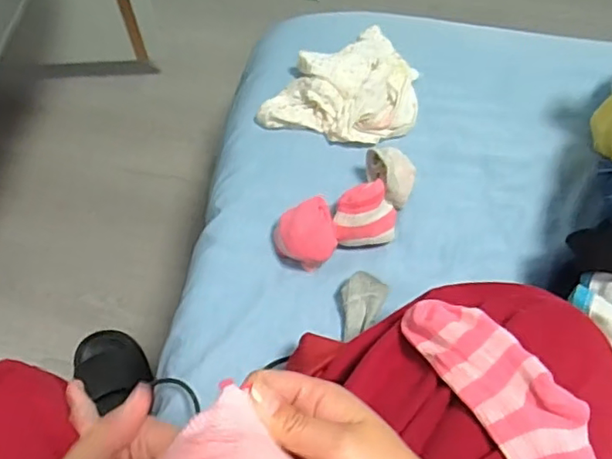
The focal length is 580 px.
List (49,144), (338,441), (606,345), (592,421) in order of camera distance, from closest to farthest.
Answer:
(338,441) < (592,421) < (606,345) < (49,144)

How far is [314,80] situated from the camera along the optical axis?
28.14 inches

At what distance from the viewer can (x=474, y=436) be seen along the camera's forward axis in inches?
16.24

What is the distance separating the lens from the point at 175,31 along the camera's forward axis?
1.421 metres

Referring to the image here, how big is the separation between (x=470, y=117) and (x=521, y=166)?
8.8 centimetres

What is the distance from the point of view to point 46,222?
1.140 m

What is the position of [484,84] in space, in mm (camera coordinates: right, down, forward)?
(224, -183, 733)

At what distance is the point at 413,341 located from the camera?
46.3 cm

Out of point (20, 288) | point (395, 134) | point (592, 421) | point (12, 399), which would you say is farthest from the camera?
point (20, 288)

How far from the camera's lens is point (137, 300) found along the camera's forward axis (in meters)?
1.079

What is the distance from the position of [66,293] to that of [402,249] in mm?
707

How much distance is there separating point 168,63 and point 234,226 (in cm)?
80.2

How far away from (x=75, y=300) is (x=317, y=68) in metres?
0.657

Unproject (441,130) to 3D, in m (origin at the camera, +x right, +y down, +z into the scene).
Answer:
(0.168, -0.123, 0.722)

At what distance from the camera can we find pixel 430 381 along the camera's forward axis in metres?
0.451

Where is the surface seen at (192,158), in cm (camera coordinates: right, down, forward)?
(-23.5, -14.7, 119.6)

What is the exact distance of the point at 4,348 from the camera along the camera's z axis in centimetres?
104.7

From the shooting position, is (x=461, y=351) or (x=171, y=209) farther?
(x=171, y=209)

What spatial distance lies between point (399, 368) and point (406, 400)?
1.07 inches

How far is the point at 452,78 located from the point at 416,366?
1.388 ft

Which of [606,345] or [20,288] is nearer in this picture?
[606,345]

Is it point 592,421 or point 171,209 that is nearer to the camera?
point 592,421

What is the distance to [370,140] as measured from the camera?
0.705 m
